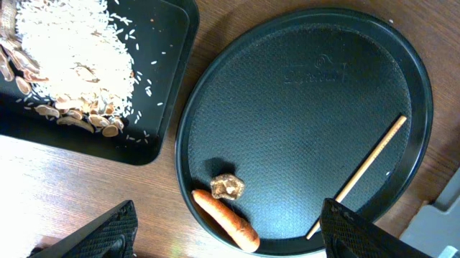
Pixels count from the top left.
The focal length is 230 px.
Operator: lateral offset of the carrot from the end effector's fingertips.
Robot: 10 millimeters right
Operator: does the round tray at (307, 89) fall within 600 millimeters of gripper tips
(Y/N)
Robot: Y
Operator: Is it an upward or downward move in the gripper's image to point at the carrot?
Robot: down
